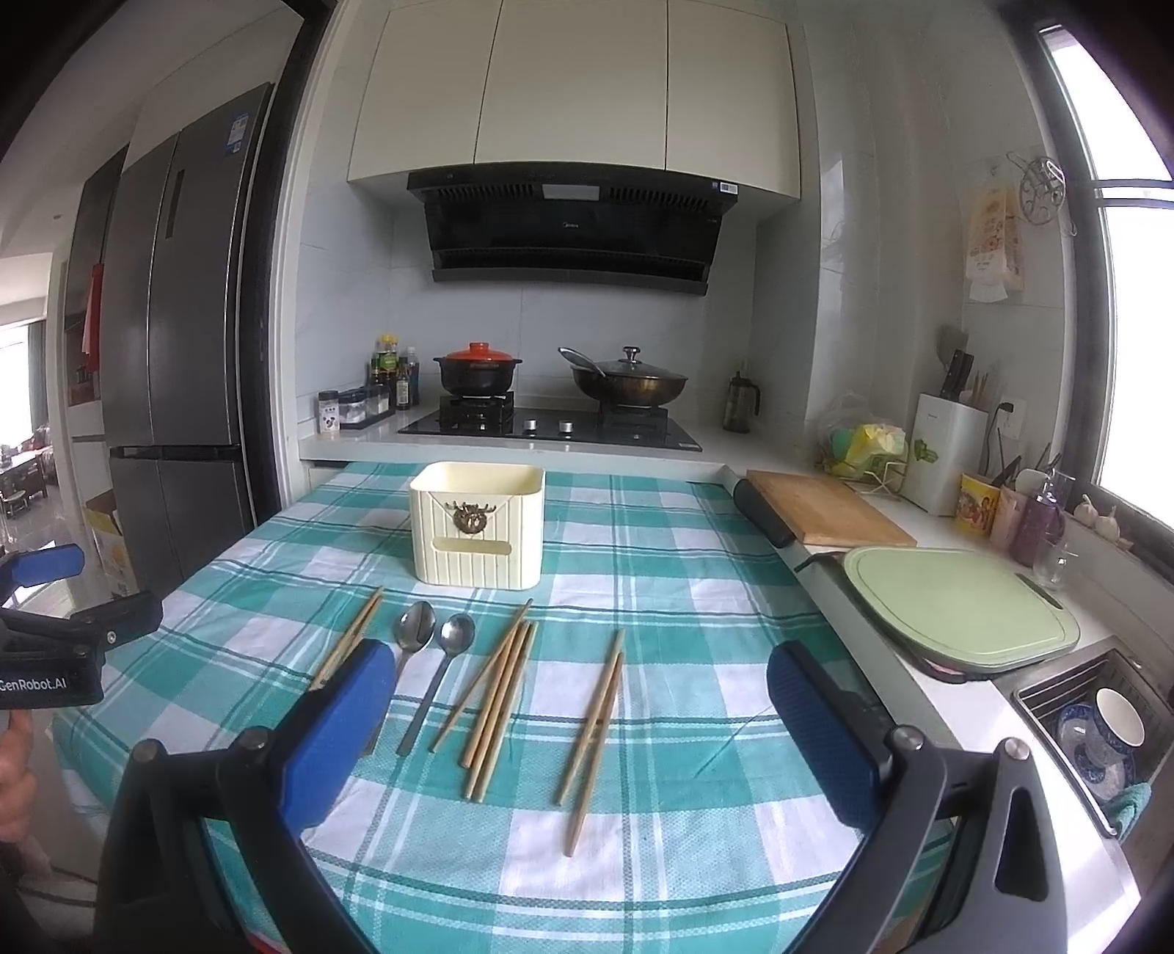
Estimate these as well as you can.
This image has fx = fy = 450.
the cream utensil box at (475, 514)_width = 16 cm
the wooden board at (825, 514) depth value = 64 cm
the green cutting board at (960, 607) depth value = 39 cm
